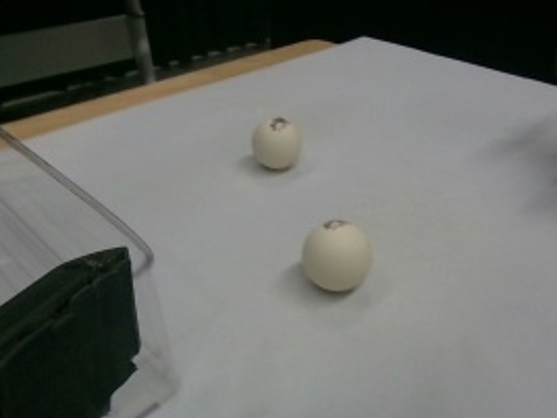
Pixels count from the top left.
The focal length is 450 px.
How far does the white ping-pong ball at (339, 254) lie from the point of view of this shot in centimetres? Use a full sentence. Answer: Relative to the camera, the white ping-pong ball at (339, 254) sits at a depth of 24 cm.
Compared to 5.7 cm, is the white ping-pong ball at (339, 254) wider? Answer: nope
